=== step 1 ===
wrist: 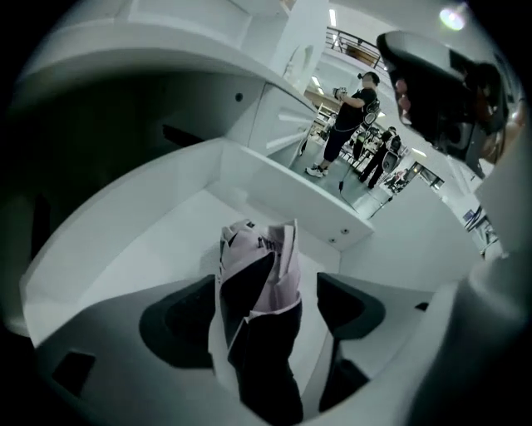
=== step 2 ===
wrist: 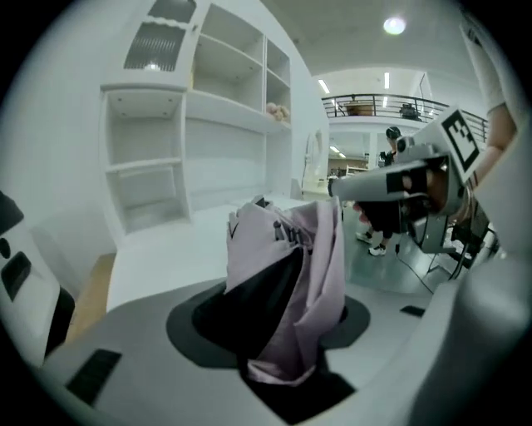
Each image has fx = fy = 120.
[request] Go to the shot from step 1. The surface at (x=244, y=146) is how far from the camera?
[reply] 8 inches
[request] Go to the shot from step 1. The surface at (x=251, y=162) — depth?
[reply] 8 inches
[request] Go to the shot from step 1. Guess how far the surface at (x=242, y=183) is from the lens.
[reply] 9 inches
